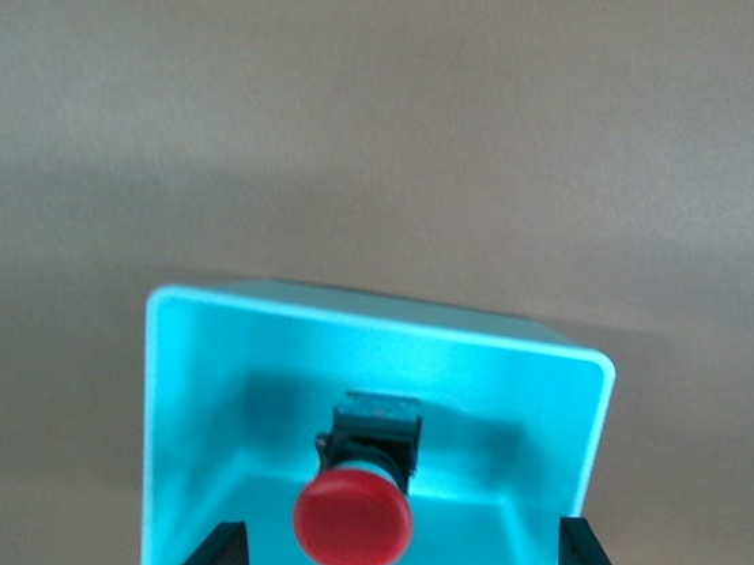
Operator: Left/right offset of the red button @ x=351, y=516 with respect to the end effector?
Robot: left by 17 millimeters
